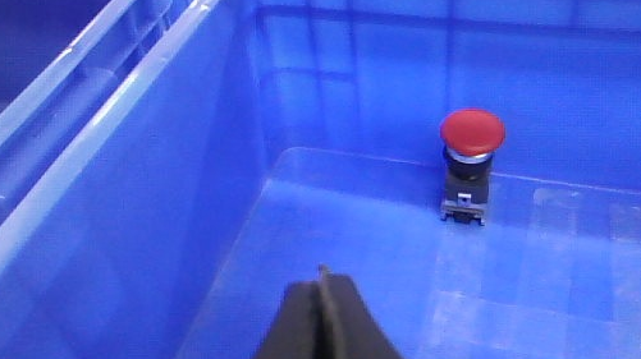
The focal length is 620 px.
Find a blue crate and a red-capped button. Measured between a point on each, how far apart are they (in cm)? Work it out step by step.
Blue crate: pixel (268, 148), depth ~ 45.2 cm
Red-capped button: pixel (470, 130), depth ~ 36.7 cm
Difference across the image ~ 12.5 cm
Depth difference = 45.2 - 36.7 = 8.5 cm
Straight-line distance = sqrt(difference across the image**2 + depth difference**2) = sqrt(12.5**2 + 8.5**2) = 15.1 cm
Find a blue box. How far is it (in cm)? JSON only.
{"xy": [23, 35], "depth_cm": 48.9}
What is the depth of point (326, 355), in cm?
9.3
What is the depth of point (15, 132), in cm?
28.5
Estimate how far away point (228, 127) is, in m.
0.388
